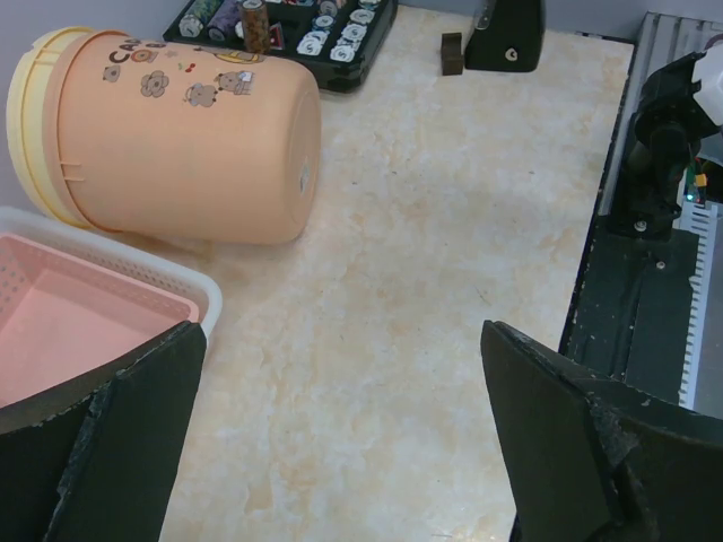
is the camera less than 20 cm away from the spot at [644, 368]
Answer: No
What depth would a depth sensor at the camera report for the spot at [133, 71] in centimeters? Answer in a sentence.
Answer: In this image, the depth of the spot at [133, 71] is roughly 47.8 cm.
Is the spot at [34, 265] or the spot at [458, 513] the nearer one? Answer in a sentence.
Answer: Weighing the spot at [34, 265] against the spot at [458, 513] for camera distance, the nearer is the spot at [458, 513].
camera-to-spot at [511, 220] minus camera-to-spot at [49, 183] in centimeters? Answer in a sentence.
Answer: The distance from the camera to the spot at [511, 220] exceeds that to the spot at [49, 183] by 13.0 cm.
